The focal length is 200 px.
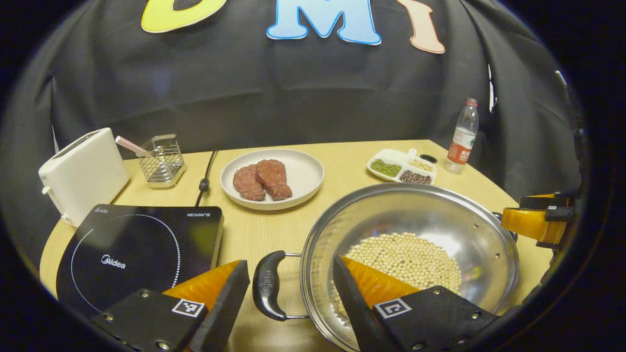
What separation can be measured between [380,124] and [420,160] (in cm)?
23.4

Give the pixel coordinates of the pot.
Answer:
(409,249)

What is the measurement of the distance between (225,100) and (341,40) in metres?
0.41

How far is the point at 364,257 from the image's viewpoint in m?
0.23

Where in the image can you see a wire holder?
(163,160)

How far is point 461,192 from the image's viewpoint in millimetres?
381

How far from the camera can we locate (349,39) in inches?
18.09

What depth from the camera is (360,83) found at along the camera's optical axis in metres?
0.55

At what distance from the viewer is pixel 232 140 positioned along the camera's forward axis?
0.57 m

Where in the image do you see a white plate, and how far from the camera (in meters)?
(301, 179), 0.427 meters

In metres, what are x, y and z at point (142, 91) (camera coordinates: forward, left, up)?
(0.376, 0.510, 0.290)

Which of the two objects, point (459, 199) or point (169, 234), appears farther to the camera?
point (459, 199)

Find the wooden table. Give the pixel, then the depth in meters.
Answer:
[280,231], 0.300 meters

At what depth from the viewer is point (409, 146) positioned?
0.63m

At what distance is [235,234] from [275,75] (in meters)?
0.47

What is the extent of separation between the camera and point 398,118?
0.65 m

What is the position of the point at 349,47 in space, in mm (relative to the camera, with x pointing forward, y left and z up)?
(474, -124, 441)

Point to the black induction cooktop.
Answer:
(138, 249)

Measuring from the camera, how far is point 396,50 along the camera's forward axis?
501 millimetres

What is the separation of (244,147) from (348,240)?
18.85 inches

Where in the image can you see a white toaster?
(82, 174)

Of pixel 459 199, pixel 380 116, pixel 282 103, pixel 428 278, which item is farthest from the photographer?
pixel 380 116

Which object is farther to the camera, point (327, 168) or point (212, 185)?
point (327, 168)
